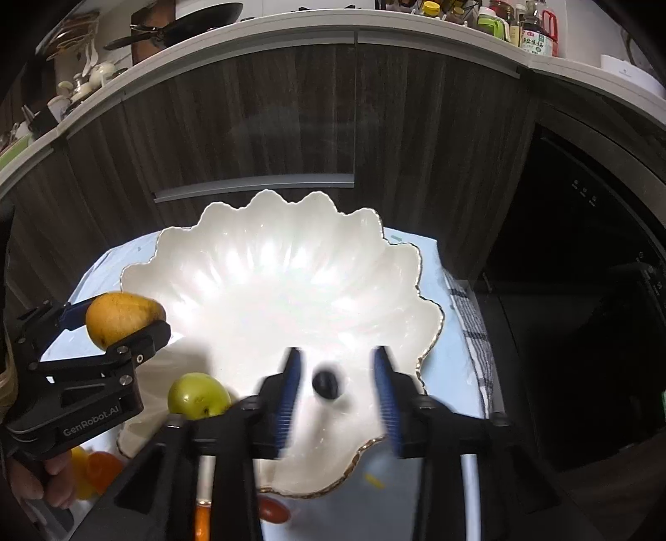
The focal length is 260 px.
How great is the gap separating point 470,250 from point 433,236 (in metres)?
0.137

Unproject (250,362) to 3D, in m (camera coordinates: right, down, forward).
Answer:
(-0.074, 0.065, 0.205)

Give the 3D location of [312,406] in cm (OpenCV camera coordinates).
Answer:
(-1.9, 9.0, 17.8)

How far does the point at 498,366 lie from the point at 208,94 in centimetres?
97.5

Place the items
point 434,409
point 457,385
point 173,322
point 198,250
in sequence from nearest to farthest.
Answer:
point 434,409
point 457,385
point 173,322
point 198,250

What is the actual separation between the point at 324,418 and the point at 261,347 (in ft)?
0.283

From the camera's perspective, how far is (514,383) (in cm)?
49.0

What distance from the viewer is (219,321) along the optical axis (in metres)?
0.232

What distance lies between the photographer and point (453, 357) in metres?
0.197

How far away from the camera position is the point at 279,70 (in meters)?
0.362

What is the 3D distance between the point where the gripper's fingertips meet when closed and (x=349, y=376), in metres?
0.070

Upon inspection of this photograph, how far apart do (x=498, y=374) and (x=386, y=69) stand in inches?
30.36

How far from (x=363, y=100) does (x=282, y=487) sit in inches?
22.57

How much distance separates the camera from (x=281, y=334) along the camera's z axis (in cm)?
22.4

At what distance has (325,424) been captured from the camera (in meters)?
0.163

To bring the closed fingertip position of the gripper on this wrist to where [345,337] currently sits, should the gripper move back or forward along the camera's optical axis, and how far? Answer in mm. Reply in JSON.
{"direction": "forward", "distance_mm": 88}

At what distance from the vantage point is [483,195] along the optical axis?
1.792ft

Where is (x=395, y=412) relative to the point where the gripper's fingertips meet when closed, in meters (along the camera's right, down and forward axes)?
(0.018, 0.005, -0.053)

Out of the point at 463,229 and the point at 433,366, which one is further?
the point at 463,229

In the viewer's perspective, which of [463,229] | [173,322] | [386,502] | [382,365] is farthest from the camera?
[463,229]

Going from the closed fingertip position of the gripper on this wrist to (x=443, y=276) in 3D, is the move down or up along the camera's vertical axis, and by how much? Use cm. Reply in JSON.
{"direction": "up", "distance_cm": 4.8}

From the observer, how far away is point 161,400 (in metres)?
0.162

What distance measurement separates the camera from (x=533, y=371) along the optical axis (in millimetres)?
424

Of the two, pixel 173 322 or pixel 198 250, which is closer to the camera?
pixel 173 322

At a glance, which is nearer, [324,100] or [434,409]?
[434,409]

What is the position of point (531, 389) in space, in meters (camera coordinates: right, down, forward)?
(0.433, 0.228, 0.416)

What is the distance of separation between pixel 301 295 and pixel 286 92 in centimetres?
43.3
